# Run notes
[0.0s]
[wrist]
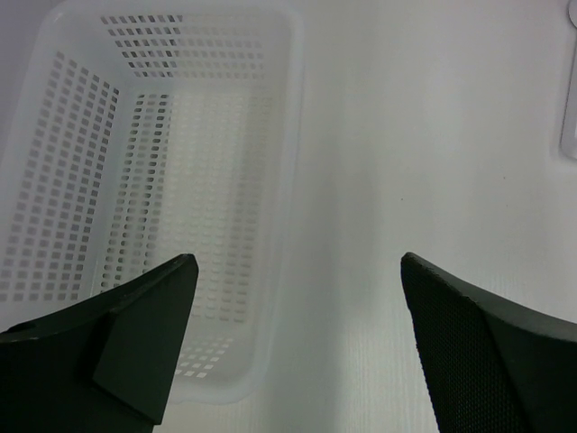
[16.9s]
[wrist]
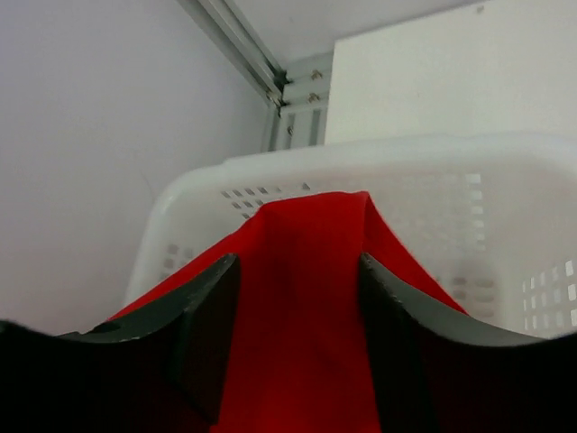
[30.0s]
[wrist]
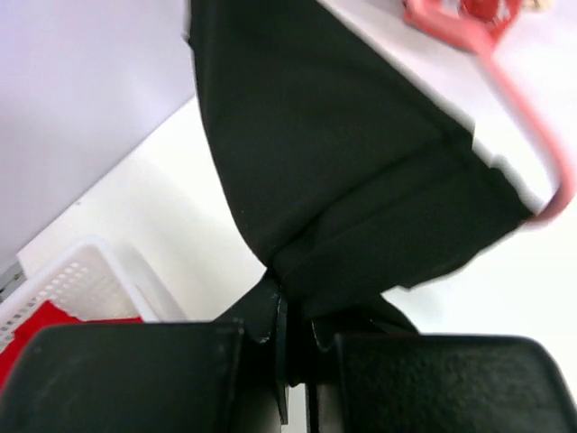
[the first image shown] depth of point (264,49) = 358mm
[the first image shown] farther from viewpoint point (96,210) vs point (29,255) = Point (96,210)
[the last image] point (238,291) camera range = 461mm
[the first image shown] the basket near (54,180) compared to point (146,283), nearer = Point (146,283)
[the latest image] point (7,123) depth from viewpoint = 480mm
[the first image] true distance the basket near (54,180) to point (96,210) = 55mm
